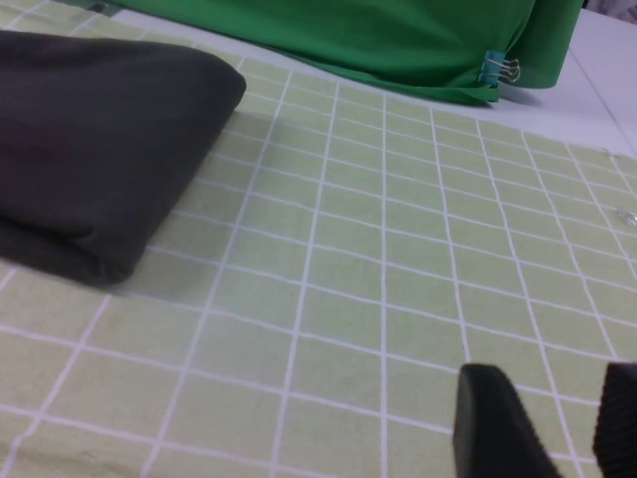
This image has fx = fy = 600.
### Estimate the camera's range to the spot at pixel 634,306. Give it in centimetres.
Its depth is about 41.5 cm.

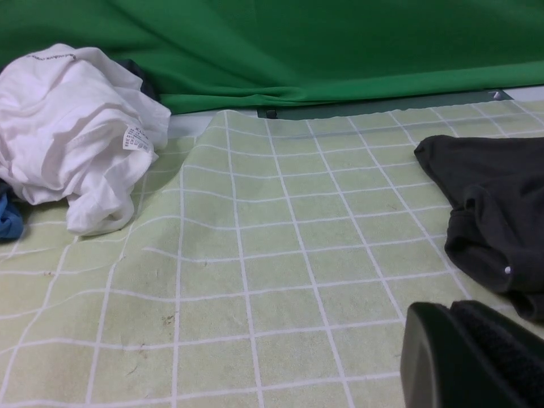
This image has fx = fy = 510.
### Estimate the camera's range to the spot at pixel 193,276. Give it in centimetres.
Its depth is about 36.5 cm.

